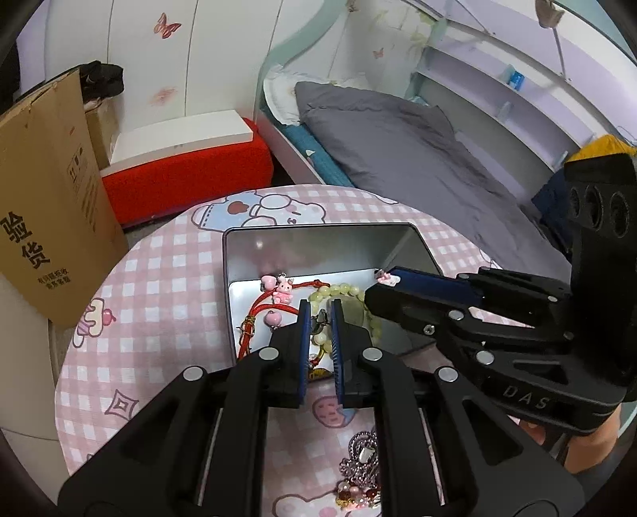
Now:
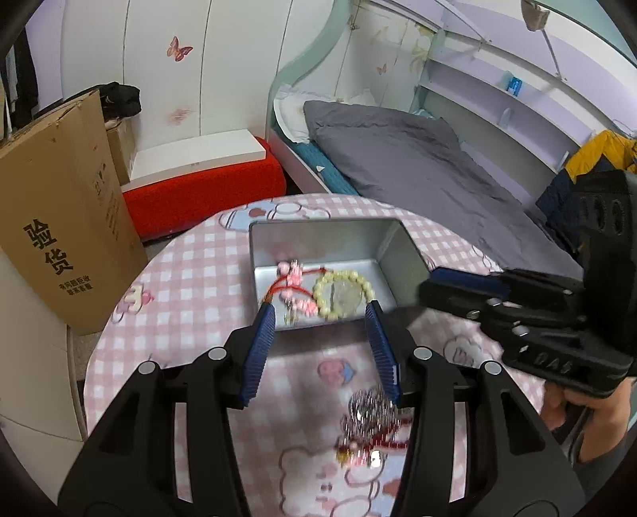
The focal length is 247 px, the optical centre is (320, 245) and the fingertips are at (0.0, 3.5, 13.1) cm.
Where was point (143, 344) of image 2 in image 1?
[107, 376]
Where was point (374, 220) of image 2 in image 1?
[382, 225]
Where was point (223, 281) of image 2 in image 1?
[196, 298]
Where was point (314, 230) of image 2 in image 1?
[308, 237]
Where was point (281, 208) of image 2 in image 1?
[267, 202]
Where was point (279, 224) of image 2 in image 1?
[263, 230]
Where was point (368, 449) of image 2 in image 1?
[372, 493]
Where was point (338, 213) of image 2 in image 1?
[334, 210]
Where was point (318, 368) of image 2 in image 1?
[313, 406]
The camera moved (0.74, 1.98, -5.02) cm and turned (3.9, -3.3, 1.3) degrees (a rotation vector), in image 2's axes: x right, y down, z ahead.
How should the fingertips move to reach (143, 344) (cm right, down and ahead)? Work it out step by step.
In image 1: (107, 376)
Lens distortion: too large to triangulate
Depth by eye ≈ 16.1 cm
Right of the camera ≈ -15.4 cm
Down from the camera ≈ 8.7 cm
From the fingertips = (right, down, depth) - fingertips = (-15.4, 8.7, 16.1) - (0.0, 3.5, 13.1) = (-15.4, 5.2, 3.0) cm
Between the fingers? no
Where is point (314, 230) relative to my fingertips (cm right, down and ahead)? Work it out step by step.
In image 1: (308, 237)
Lens distortion: small
Without the rotation = (308, 237) rotated by (-3.9, 3.3, -1.3) degrees = (322, 254)
Disparity in y = 254 - 230 = 24 px
Pixels from centre = 254 - 245 = 9 px
Depth = (focal length * move down - pixels from centre * move ahead) / disparity = (247 * 1.98 - 9 * (-5.02)) / 24 = (489.06 - (-45.18)) / 24 = 534.24 / 24 = 22.3 cm
Right of the camera = (x - centre x) * depth / focal length = (314 - 320) * 22.3 / 247 = -0.5 cm
Down from the camera = (y - centre y) * depth / focal length = (230 - 245) * 22.3 / 247 = -1.4 cm
From the fingertips = (right, down, depth) - fingertips = (-0.5, -1.4, 22.3) - (0.0, 3.5, 13.1) = (-0.5, -4.9, 9.2) cm
Between the fingers? no
